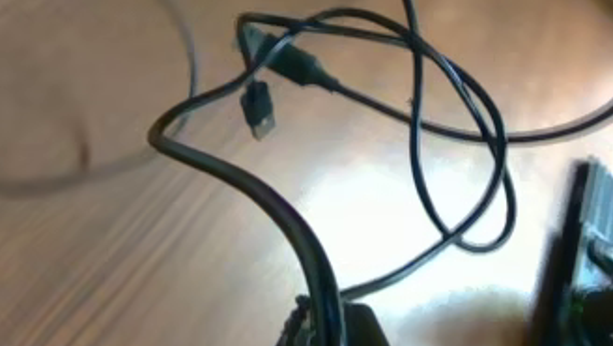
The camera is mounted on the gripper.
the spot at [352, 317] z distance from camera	8.9 centimeters.
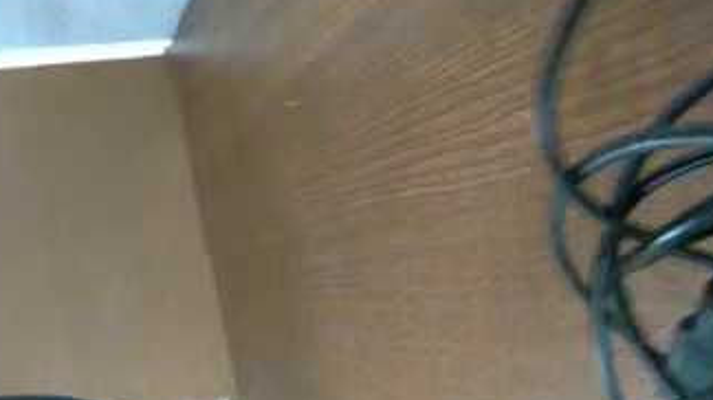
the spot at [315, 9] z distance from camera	44.0 centimeters.
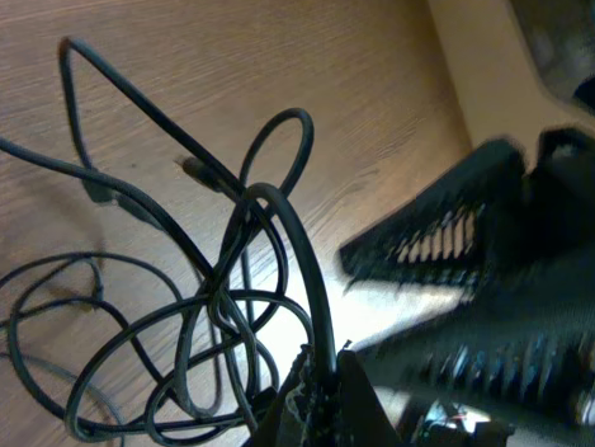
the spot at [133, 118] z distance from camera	33.9 centimeters.
